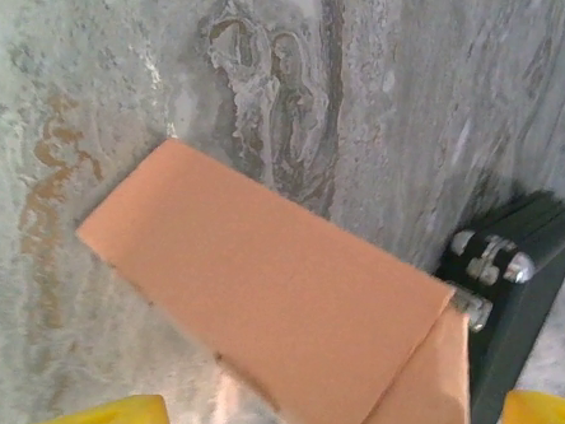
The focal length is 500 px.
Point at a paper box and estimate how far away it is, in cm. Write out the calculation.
Position in the image: (349, 339)
Edge pixels: (251, 386), (377, 248)
Size in the image = sqrt((377 - 251)^2 + (386 - 248)^2) = 187 px
True size: about 4.5 cm
Depth = focal length * true size / size in the image = 500 * 4.5 / 187 = 12.0 cm
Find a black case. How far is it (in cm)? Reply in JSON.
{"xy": [507, 262], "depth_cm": 36.2}
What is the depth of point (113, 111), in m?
0.138
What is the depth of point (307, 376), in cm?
11.4
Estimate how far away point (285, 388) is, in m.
0.114
